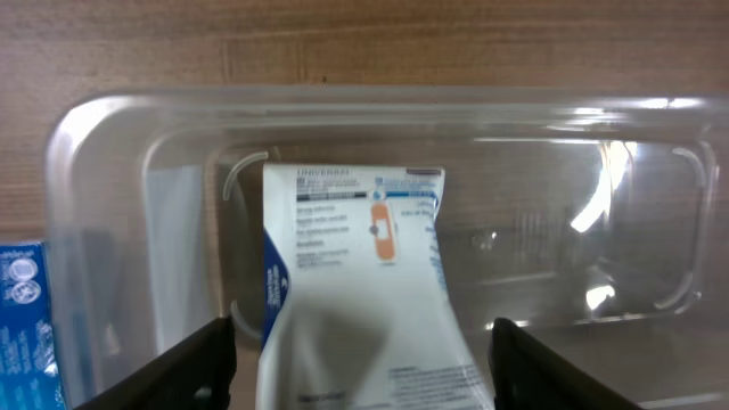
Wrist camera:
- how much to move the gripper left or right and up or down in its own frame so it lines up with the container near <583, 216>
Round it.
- Shift 13 centimetres right and 3 centimetres down.
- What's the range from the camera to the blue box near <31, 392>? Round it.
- Close to 16 centimetres.
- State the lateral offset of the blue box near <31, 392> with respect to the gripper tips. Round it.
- Approximately 14 centimetres left.
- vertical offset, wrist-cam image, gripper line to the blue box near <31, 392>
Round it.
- I'd say 7 centimetres down.
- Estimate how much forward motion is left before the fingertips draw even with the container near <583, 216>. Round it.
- Still 12 centimetres.
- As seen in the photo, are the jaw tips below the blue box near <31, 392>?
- No.
